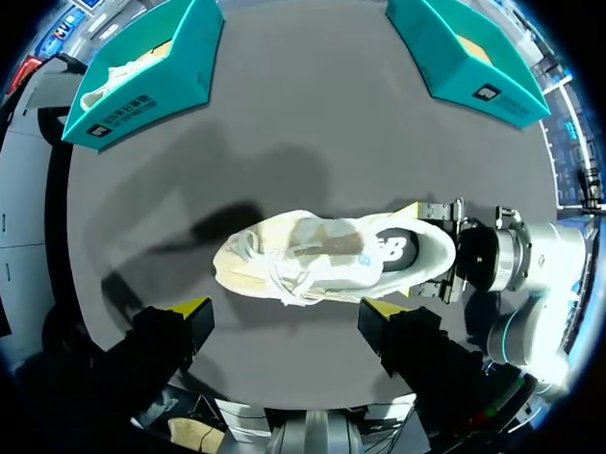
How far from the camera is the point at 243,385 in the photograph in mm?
301

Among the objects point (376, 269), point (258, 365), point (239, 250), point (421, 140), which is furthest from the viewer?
point (258, 365)

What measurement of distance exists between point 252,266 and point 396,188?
0.751 ft

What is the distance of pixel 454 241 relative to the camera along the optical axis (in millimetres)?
208

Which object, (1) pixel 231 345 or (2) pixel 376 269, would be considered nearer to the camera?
(2) pixel 376 269

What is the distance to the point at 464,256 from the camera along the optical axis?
0.18 meters

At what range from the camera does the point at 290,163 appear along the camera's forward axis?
283mm

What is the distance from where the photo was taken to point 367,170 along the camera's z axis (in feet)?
0.92

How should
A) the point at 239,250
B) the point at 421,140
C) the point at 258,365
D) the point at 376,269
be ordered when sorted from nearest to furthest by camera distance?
the point at 376,269 < the point at 239,250 < the point at 421,140 < the point at 258,365

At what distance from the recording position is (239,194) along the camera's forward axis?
0.945 feet

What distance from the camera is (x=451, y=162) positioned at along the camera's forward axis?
270 mm

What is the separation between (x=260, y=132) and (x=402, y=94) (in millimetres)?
256

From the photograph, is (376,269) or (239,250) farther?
(239,250)

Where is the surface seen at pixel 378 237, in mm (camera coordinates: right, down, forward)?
(95, 13, 244)

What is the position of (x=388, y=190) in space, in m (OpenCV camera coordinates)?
(0.125, -0.053, 0.279)

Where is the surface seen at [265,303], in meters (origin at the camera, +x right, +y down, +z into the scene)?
(-0.056, 0.117, 0.292)

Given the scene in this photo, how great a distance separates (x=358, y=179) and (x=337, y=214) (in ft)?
0.20

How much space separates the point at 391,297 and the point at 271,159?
27.8cm

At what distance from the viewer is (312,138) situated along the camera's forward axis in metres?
0.28

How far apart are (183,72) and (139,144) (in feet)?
0.65

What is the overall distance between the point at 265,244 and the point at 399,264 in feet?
0.56

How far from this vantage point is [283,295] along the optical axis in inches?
8.20
